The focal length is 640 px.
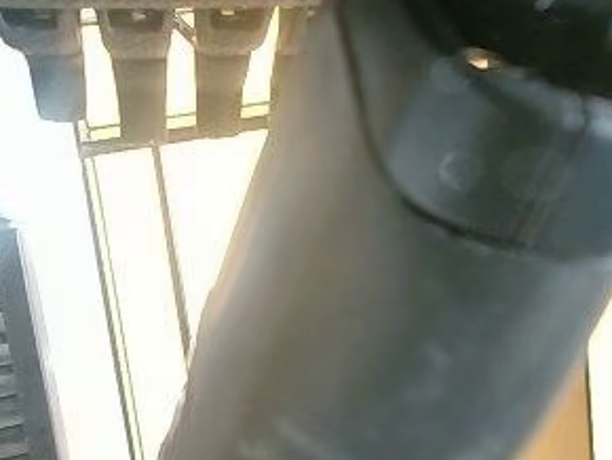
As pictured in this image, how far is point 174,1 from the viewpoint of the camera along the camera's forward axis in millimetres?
80

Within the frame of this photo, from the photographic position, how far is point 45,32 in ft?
0.36

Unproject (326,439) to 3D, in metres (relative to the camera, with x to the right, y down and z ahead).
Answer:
(0.001, 0.017, 0.054)

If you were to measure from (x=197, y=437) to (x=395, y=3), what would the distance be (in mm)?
43

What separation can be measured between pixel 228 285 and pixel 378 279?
0.052ft

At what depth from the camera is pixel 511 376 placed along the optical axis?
5.0 centimetres

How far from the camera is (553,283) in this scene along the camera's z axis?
0.05 meters

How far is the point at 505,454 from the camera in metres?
0.05

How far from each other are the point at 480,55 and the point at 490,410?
0.085 feet

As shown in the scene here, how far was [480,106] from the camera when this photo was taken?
4.2cm

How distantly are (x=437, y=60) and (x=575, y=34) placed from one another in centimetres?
1.9

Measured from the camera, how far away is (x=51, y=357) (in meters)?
0.37

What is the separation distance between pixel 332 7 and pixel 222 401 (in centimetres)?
3.6

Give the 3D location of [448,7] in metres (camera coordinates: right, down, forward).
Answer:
(0.011, -0.018, 0.053)

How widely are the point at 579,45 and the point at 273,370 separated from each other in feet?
0.12

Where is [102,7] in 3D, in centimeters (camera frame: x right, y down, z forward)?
(-2.9, -3.2, 8.7)

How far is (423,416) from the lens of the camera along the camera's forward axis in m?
0.05

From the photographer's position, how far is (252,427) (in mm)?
57
